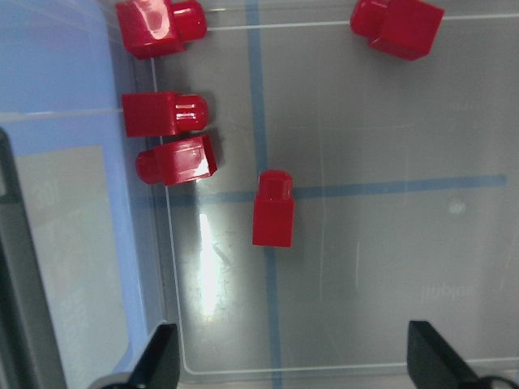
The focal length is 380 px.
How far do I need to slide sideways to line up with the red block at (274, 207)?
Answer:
Left 0.004 m.
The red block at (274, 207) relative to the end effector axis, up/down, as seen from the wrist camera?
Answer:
Up 0.035 m.
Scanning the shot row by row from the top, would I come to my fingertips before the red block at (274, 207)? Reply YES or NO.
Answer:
NO.
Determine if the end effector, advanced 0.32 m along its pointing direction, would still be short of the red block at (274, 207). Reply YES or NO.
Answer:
NO.
